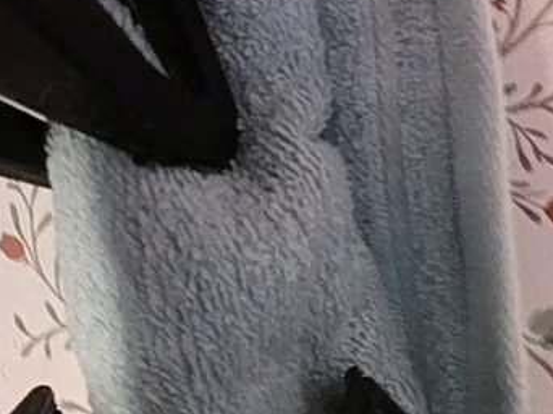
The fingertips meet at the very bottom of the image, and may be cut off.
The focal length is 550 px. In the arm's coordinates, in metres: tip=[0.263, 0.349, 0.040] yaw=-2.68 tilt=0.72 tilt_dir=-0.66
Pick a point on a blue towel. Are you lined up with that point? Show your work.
Blue towel: at (228, 293)
Spot straight below the gripper: (203, 409)
Offset right in the picture ≈ 0.010 m
Offset up in the picture ≈ 0.024 m
Picture right, in the arm's axes = (cos(yaw), sin(yaw)) = (cos(-2.68), sin(-2.68)) = (-0.895, -0.445)
Picture up, in the arm's axes = (-sin(yaw), cos(yaw)) = (0.445, -0.895)
Move = offset right · picture right + offset up · picture up = 0.010 · (-0.895, -0.445) + 0.024 · (0.445, -0.895) = (0.002, -0.026) m
New position = tip + move = (0.263, 0.349) + (0.002, -0.026) = (0.265, 0.323) m
Length of the move = √(0.002² + (-0.026)²) = 0.026 m
Lined up (within 0.02 m)? 0.026 ≥ 0.02, so no
